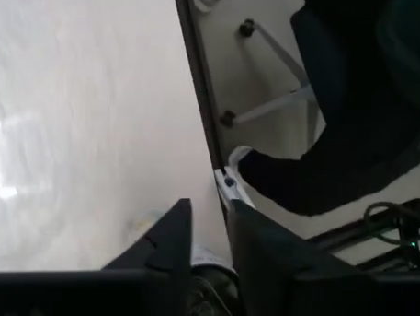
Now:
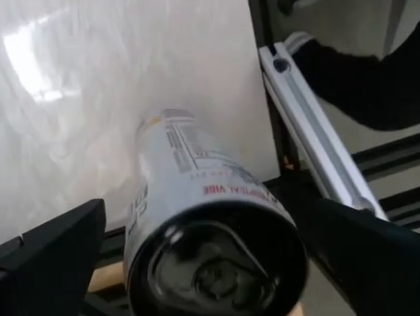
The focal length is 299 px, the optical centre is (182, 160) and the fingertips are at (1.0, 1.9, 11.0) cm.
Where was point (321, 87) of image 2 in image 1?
[261, 187]
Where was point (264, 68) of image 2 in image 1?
[218, 184]
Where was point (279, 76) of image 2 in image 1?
[229, 190]
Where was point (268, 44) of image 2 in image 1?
[220, 166]
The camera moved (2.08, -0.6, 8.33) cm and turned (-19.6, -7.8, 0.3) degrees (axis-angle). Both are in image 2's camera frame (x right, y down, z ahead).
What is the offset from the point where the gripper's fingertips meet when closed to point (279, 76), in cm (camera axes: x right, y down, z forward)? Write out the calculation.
Match in image 1: (229, 190)
Lens distortion: small, but there's too little parallax to triangulate reliably
Depth: about 22.5 cm
Right of the camera = (x - centre x) * depth / focal length = (279 - 182) * 22.5 / 299 = 7.3 cm
Down from the camera = (y - centre y) * depth / focal length = (76 - 160) * 22.5 / 299 = -6.3 cm
Offset = (right, down, depth) - fingertips = (7.3, -6.3, 22.5) - (1.0, 1.9, 11.0) = (6.3, -8.2, 11.5) cm
Would closing now pinch that exact spot? no
